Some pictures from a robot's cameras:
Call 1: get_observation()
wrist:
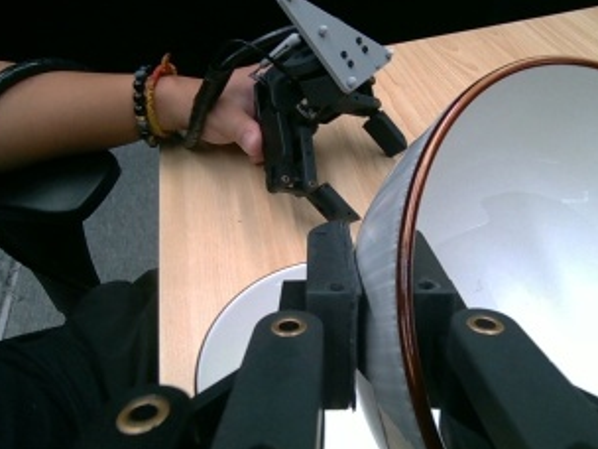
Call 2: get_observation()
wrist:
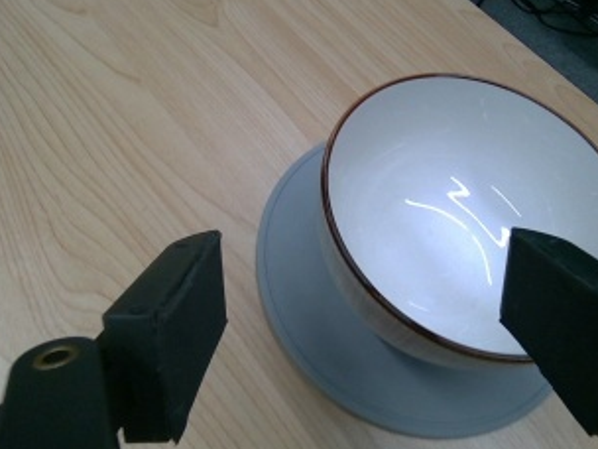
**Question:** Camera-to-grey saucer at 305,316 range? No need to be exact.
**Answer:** 18 centimeters.

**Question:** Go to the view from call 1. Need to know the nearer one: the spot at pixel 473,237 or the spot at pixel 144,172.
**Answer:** The spot at pixel 473,237.

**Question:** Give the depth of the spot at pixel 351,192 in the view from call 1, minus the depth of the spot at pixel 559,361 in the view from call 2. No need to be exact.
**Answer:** 29 centimeters.

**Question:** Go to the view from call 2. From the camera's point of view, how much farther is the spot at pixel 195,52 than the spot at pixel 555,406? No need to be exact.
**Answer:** 8 centimeters.

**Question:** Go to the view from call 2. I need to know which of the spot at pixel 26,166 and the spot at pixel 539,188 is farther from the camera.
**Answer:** The spot at pixel 26,166.

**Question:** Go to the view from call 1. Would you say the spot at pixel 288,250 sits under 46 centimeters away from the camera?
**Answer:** Yes.

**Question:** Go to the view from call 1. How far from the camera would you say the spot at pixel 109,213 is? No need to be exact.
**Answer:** 134 centimeters.

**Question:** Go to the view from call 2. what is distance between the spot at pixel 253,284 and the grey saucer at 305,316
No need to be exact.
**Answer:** 3 centimeters.

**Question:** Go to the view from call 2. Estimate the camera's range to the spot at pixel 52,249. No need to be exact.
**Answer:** 19 centimeters.

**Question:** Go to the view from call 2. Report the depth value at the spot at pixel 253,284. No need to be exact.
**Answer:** 19 centimeters.

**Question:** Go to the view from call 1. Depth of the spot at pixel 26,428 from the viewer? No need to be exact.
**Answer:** 28 centimeters.

